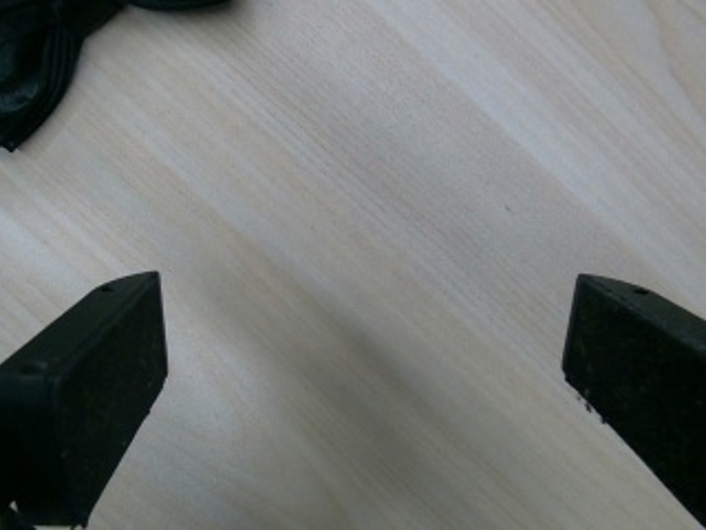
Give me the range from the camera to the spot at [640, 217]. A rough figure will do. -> 16 cm.
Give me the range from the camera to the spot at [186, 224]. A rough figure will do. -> 15 cm.
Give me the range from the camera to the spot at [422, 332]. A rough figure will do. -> 15 cm.
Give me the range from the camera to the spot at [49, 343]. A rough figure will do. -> 6 cm.
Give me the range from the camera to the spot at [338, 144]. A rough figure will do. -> 15 cm.
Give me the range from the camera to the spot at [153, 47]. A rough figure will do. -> 15 cm.
